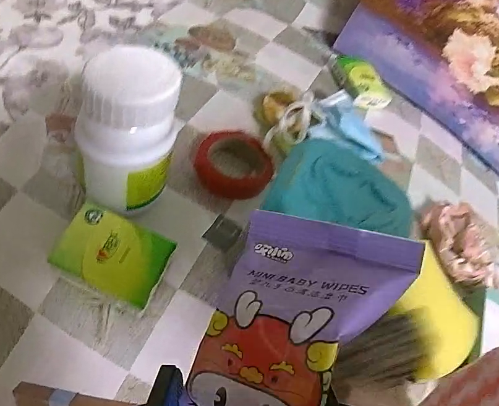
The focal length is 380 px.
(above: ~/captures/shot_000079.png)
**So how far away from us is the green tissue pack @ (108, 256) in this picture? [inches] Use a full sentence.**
The estimated depth of the green tissue pack @ (108, 256) from the camera is 7.9in.

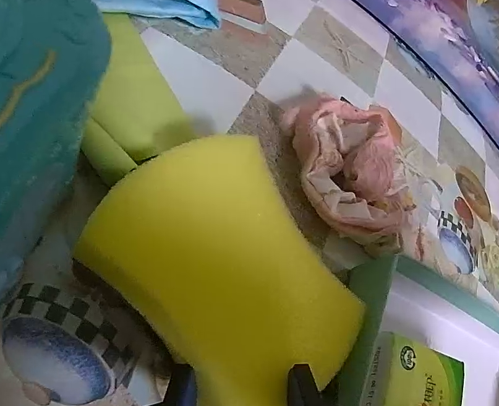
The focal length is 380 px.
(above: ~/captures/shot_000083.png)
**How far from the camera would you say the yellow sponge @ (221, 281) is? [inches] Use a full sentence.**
Along the camera's viewing axis, the yellow sponge @ (221, 281) is 4.6in out.

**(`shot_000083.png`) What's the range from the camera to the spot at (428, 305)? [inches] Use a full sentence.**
The distance from the camera to the spot at (428, 305) is 7.2in.

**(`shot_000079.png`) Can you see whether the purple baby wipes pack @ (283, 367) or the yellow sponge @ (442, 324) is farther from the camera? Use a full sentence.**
Between the purple baby wipes pack @ (283, 367) and the yellow sponge @ (442, 324), the more distant from the lens is the yellow sponge.

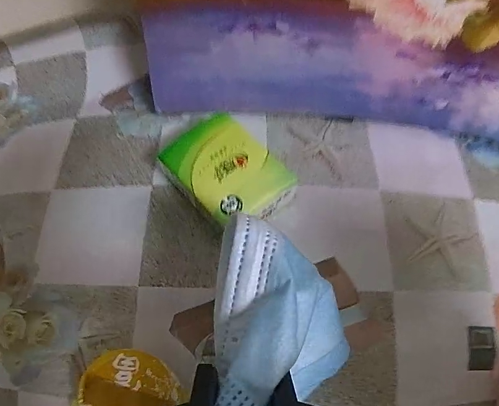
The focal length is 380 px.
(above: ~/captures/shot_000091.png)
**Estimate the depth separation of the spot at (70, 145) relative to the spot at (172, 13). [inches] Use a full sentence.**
The distance from the camera to the spot at (70, 145) minus the distance to the spot at (172, 13) comes out to 1.6in.

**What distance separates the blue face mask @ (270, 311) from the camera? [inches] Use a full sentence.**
The scene depth at the blue face mask @ (270, 311) is 4.4in.

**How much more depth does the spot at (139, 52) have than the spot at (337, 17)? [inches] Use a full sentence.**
With the spot at (337, 17) set to zero depth, the spot at (139, 52) sits at 2.5in.

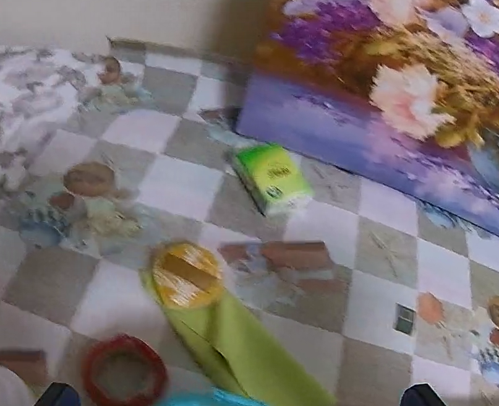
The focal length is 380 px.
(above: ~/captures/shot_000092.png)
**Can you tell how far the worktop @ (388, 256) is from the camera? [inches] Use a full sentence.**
The picture puts the worktop @ (388, 256) at a depth of 13.0in.

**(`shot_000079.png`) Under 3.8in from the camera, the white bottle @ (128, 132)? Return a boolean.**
false

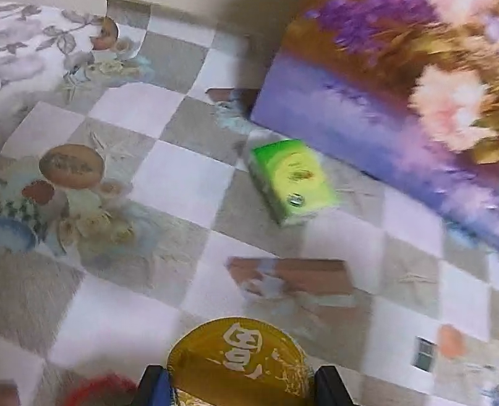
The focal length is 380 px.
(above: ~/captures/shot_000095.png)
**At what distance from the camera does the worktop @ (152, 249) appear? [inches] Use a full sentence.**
Looking through the camera, the worktop @ (152, 249) is about 9.6in away.

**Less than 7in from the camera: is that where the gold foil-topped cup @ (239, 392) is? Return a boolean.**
true

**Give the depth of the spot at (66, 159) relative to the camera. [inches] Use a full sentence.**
Seen from the camera, the spot at (66, 159) lies at a depth of 10.4in.

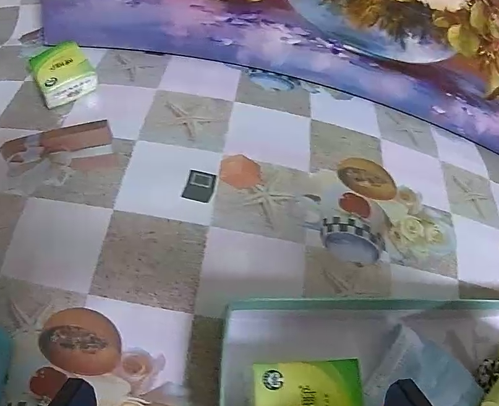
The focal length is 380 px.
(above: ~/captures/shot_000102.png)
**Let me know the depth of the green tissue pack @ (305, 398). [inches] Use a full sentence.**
The depth of the green tissue pack @ (305, 398) is 6.9in.

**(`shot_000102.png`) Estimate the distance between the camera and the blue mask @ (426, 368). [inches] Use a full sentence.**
The picture puts the blue mask @ (426, 368) at a depth of 7.7in.

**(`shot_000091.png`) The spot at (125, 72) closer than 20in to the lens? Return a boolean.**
true

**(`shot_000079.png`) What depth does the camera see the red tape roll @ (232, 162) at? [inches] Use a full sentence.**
The depth of the red tape roll @ (232, 162) is 11.6in.

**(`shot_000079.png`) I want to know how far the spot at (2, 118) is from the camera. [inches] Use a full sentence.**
The scene depth at the spot at (2, 118) is 10.1in.

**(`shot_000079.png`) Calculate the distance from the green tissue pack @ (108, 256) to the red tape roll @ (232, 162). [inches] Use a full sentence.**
A string stretched from the green tissue pack @ (108, 256) to the red tape roll @ (232, 162) would measure 5.1in.

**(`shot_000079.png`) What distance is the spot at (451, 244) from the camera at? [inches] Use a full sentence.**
The spot at (451, 244) lies at roughly 11.8in from the camera.

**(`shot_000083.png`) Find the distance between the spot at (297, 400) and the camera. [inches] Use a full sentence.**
The estimated depth of the spot at (297, 400) from the camera is 3.7in.

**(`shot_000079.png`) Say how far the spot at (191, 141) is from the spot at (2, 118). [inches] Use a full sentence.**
Measured point to point, the spot at (191, 141) and the spot at (2, 118) are 6.3in apart.

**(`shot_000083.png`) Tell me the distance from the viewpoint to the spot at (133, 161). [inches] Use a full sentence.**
The range from the camera to the spot at (133, 161) is 5.2in.

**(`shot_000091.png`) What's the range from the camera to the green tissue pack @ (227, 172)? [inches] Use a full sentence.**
Judging by eye, the green tissue pack @ (227, 172) is 7.6in from the camera.

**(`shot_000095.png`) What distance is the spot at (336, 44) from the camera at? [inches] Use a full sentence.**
From where the picture was taken, the spot at (336, 44) is about 10.9in away.

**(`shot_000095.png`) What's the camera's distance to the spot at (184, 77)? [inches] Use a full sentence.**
The estimated depth of the spot at (184, 77) from the camera is 13.6in.

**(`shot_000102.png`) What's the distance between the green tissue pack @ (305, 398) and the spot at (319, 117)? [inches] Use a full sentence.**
The vector from the green tissue pack @ (305, 398) to the spot at (319, 117) has a length of 9.3in.

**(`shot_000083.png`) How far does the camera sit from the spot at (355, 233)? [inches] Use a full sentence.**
The camera is separated from the spot at (355, 233) by 6.5in.

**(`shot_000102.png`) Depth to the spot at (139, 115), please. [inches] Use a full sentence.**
The depth of the spot at (139, 115) is 11.5in.

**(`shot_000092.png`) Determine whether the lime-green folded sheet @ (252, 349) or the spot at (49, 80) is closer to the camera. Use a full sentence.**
In the depth comparison of the lime-green folded sheet @ (252, 349) and the spot at (49, 80), the closer one is the lime-green folded sheet @ (252, 349).

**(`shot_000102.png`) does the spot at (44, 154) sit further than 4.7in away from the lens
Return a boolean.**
true

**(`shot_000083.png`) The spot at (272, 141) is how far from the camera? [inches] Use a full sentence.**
The camera's distance to the spot at (272, 141) comes out to 7.3in.

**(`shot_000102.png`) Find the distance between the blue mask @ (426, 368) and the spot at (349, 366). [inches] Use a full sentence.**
Measured in 3D, the distance from the blue mask @ (426, 368) to the spot at (349, 366) is 2.1in.

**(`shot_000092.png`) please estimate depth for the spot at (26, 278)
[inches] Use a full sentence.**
Judging by eye, the spot at (26, 278) is 10.1in from the camera.

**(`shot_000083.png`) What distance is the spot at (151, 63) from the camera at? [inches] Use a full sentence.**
The scene depth at the spot at (151, 63) is 6.3in.

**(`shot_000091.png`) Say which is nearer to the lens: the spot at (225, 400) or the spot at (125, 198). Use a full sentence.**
Between the spot at (225, 400) and the spot at (125, 198), the one more in the foreground is the spot at (225, 400).

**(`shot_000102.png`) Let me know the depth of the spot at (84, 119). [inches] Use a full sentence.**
The spot at (84, 119) lies at roughly 11.1in from the camera.

